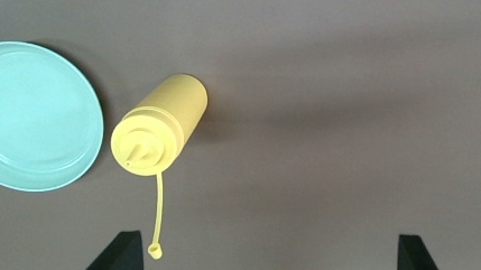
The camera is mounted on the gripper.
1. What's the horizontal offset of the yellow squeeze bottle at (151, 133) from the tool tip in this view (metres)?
0.126m to the left
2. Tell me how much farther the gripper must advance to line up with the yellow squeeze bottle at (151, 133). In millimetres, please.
about 236mm
